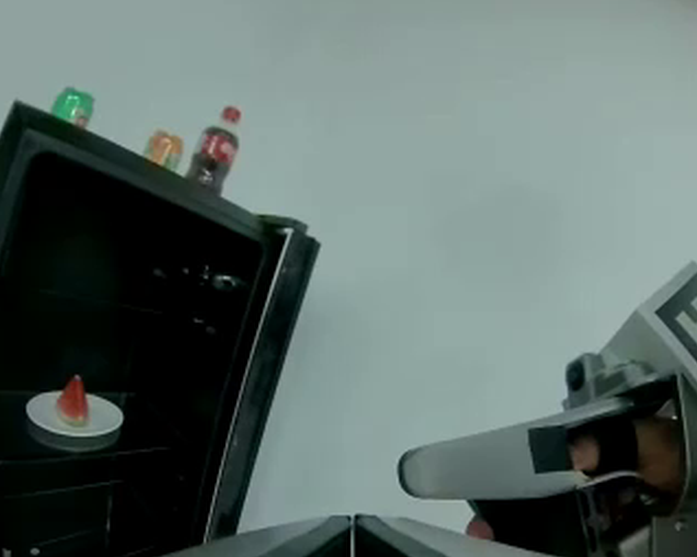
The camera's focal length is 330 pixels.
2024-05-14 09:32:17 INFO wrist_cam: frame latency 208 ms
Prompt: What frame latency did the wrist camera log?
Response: The wrist camera logged a frame latency of 208 ms.

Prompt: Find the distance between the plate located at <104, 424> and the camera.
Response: Around 0.43 m.

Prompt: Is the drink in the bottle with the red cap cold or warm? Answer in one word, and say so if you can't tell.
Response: Unknown

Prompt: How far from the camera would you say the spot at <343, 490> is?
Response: Around 0.78 m.

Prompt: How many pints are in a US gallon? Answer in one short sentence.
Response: There are 8 pints in a US gallon.

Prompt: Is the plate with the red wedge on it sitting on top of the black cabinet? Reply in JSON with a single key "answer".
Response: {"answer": "no"}

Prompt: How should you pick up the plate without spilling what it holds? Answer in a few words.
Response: Grip the rim, keep it level.

